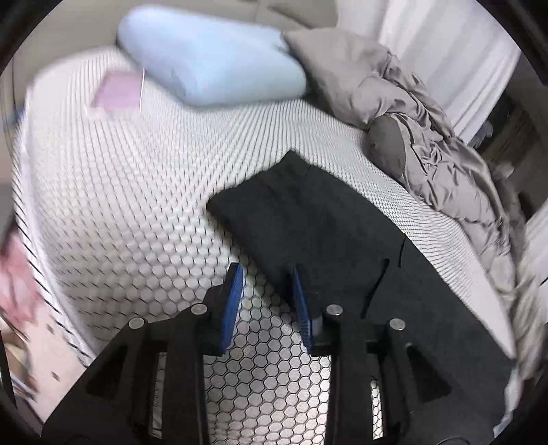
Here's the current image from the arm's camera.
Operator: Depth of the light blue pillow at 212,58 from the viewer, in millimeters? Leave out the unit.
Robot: 303
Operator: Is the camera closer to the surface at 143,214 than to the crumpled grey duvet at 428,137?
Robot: Yep.
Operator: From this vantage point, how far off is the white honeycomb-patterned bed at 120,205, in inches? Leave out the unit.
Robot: 6.6
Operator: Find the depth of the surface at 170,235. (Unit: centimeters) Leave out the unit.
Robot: 17.5
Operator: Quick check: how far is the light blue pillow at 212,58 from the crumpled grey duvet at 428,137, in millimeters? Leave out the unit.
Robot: 764
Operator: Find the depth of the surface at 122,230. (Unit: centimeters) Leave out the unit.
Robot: 15.6
